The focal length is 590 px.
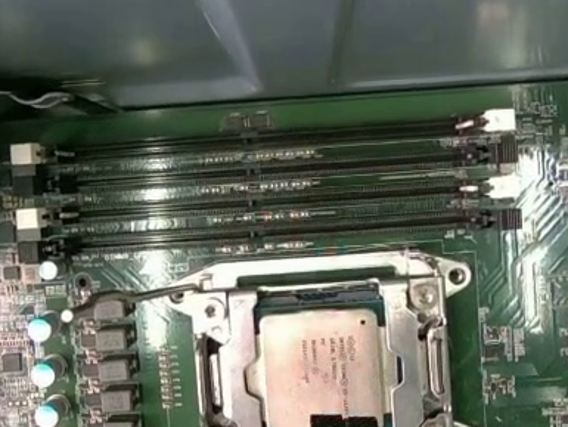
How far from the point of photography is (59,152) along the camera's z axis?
192mm

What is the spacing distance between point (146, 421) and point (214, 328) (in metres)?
0.041

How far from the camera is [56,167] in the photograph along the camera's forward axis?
19.1cm

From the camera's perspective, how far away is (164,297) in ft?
0.653

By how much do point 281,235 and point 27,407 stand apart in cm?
10.5

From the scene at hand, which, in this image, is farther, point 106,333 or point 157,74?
point 106,333

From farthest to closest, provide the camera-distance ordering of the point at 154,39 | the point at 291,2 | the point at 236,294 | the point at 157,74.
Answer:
1. the point at 236,294
2. the point at 157,74
3. the point at 154,39
4. the point at 291,2

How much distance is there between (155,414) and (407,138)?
0.126 m

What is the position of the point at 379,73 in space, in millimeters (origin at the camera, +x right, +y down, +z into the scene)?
(29, -42, 174)

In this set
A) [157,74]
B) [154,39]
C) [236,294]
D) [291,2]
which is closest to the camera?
[291,2]

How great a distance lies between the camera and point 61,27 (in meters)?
0.117

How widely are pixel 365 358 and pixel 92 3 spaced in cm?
13.5

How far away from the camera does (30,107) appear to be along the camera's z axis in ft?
0.621

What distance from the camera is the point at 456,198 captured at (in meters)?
0.191

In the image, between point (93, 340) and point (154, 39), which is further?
point (93, 340)

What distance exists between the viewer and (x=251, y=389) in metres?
0.193

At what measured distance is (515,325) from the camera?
0.196 m

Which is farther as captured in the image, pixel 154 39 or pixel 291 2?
pixel 154 39

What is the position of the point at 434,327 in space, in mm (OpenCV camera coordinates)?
(49, 37, 190)

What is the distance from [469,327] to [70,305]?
0.135 metres

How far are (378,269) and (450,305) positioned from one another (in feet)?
0.090

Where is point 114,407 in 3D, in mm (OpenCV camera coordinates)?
(-56, 63, 195)

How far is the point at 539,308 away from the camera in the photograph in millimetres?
195
